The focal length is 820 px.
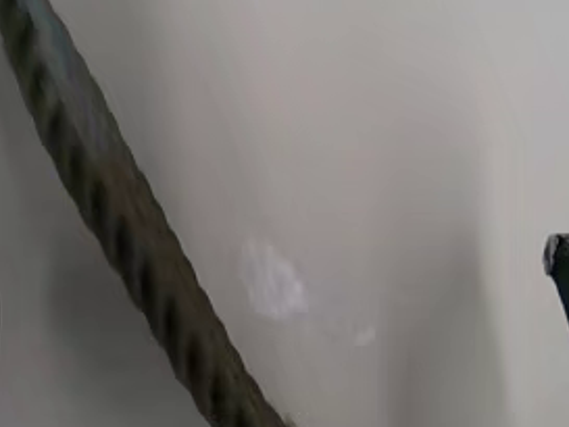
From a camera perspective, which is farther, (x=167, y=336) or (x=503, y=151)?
(x=503, y=151)

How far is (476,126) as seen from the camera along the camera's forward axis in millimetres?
134

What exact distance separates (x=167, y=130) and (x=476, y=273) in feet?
0.17

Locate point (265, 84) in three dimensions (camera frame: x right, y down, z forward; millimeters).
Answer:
(-3, -20, 129)

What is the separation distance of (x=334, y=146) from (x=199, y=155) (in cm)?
2.1

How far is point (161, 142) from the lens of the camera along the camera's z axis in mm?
123

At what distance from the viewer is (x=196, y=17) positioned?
0.13 metres

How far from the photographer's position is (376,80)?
0.13 metres

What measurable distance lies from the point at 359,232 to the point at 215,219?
0.02 meters

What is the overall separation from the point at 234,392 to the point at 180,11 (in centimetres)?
6.2

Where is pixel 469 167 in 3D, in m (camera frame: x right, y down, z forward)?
(0.029, -0.007, 0.132)

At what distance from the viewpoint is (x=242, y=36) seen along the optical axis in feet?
0.43

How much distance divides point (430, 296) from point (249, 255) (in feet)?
0.09

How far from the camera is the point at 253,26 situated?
131 mm

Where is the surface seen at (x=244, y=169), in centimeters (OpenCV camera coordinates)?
(-0.6, -0.7, 12.5)

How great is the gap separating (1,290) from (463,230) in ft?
0.23

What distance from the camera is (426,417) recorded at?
118 millimetres

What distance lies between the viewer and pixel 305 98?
0.427 feet

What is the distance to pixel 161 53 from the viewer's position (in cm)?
12.6
